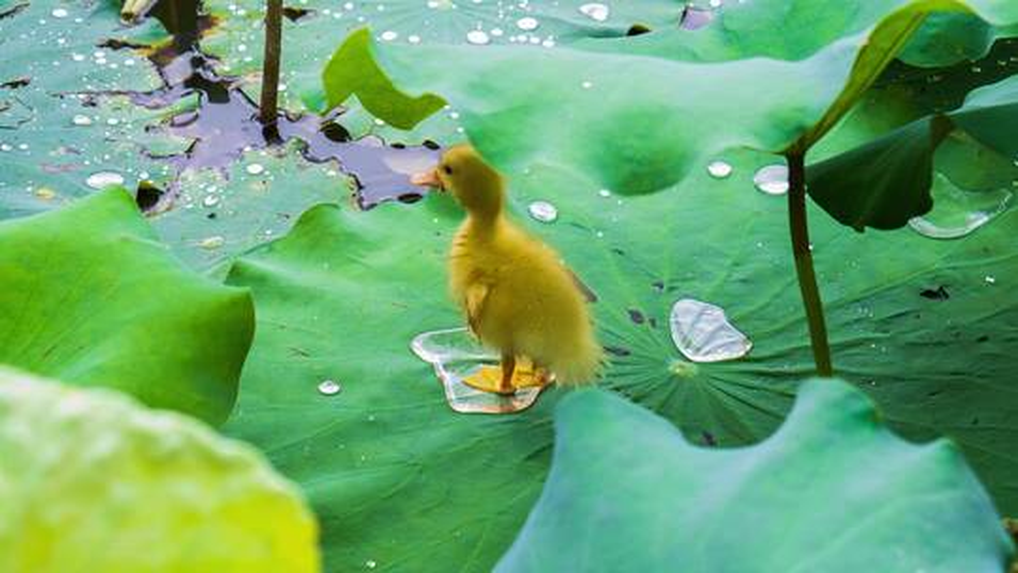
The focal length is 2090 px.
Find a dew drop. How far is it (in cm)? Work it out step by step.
Location: (960, 210)
Edges: (909, 223), (1013, 196)
Size in pixels = sqrt((1013 - 909)**2 + (223 - 196)**2) = 107 px
Real size ~ 6.0 cm
Distance from the camera = focal length * real size / size in pixels = 2090 * 6.0 / 107 = 117.2 cm
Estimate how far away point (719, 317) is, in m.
1.123
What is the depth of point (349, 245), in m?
1.188
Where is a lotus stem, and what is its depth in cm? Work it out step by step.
Location: (807, 264)
Edges: (790, 153), (824, 376)
Size in pixels = sqrt((824 - 790)**2 + (376 - 153)**2) = 226 px
Real size ~ 10.9 cm
Distance from the camera = focal length * real size / size in pixels = 2090 * 10.9 / 226 = 100.8 cm
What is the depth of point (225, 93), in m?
1.471
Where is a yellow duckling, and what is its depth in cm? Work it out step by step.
Location: (511, 285)
Edges: (447, 151), (562, 383)
Size in pixels = sqrt((562 - 447)**2 + (383 - 151)**2) = 259 px
Real size ~ 13.7 cm
Distance from the camera = focal length * real size / size in pixels = 2090 * 13.7 / 259 = 110.6 cm
